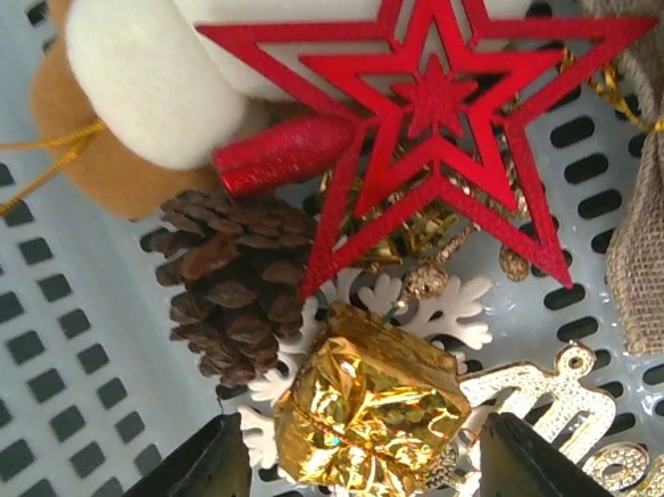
Operator: Assuming the lens faces south, is the pine cone at (236, 255) east or west of the red star at (612, 33)?
Robot: east
Operator: Turning the picture a quarter turn counterclockwise, is the red star at (612, 33) then above or below the pine cone at (236, 255)?
Robot: above
